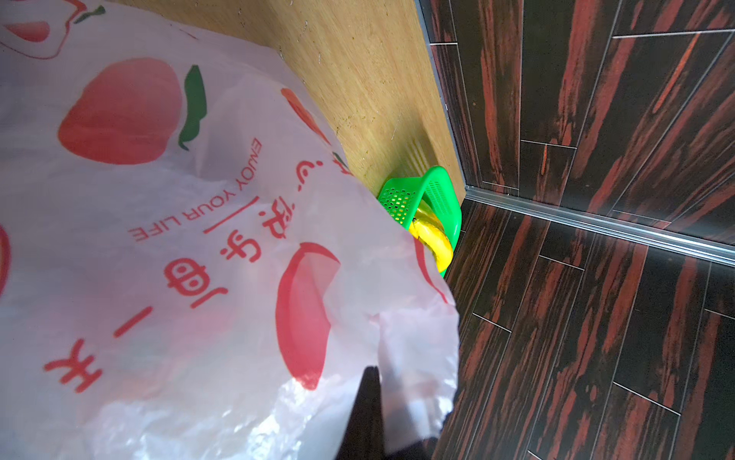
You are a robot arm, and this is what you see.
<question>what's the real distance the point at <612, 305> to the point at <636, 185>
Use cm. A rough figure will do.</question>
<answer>I get 28 centimetres.</answer>
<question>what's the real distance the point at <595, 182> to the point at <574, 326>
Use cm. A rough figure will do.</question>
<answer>I get 34 centimetres.</answer>
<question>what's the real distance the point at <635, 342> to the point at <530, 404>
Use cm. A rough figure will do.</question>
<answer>I get 28 centimetres.</answer>
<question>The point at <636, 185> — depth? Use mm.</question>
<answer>Close to 547 millimetres.</answer>
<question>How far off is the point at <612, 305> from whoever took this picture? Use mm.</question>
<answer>Somewhere near 646 millimetres.</answer>
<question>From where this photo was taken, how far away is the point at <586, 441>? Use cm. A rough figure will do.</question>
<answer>Close to 58 centimetres.</answer>
